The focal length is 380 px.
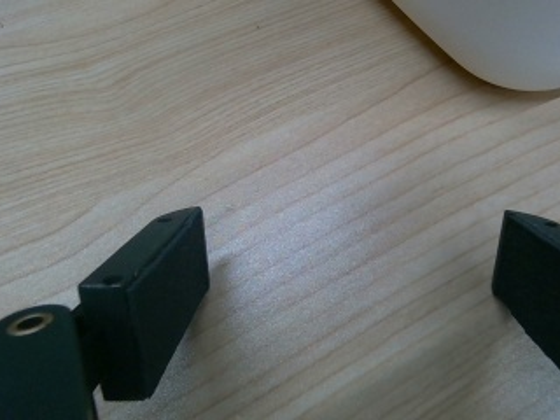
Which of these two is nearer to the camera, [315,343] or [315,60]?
[315,343]

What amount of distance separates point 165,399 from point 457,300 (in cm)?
8.0

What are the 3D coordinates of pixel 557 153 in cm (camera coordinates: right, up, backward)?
(9.2, 1.9, -11.8)

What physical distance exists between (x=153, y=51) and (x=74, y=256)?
0.084 metres

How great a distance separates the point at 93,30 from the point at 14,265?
0.325 ft

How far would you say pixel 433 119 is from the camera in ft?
0.419

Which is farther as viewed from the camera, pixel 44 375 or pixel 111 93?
pixel 111 93

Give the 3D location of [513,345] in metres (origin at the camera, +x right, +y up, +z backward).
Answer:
(0.061, -0.035, -0.093)

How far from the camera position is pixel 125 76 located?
0.480ft

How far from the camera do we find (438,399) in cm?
8.9

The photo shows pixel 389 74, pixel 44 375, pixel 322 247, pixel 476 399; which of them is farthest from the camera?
pixel 389 74

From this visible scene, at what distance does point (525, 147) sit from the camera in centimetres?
12.0

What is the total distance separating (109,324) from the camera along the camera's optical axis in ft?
0.219

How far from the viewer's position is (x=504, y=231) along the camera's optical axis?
7.9cm

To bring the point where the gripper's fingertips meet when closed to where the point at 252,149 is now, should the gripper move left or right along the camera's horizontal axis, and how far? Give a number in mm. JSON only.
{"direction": "left", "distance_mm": 29}

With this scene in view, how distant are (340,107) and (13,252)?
0.110 metres

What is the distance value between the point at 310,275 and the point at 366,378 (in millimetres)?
30

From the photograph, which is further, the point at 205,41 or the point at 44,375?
the point at 205,41

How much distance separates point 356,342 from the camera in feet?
0.320

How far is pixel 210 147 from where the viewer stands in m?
0.129

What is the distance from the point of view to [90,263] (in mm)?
113

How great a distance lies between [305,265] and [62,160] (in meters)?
0.087

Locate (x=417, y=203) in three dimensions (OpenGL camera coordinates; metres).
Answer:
(0.042, 0.002, -0.114)

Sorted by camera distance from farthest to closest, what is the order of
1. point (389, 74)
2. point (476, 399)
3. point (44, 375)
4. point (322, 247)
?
point (389, 74) → point (322, 247) → point (476, 399) → point (44, 375)

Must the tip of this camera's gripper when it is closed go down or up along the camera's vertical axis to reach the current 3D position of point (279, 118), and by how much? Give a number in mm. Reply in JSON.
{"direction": "up", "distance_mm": 39}

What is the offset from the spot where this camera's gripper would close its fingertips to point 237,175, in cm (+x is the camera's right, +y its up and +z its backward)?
(-3.4, 1.8, -1.1)

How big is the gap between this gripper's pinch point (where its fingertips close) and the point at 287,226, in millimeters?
18
